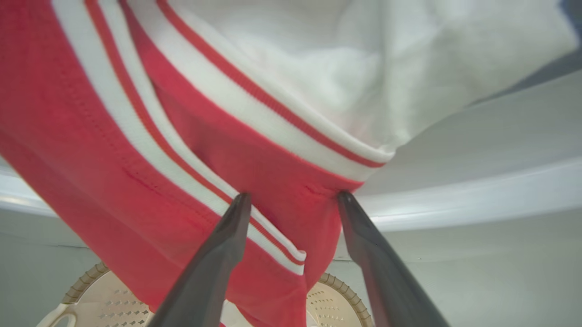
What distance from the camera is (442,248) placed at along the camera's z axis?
1.124 ft

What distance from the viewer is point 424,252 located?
13.01 inches
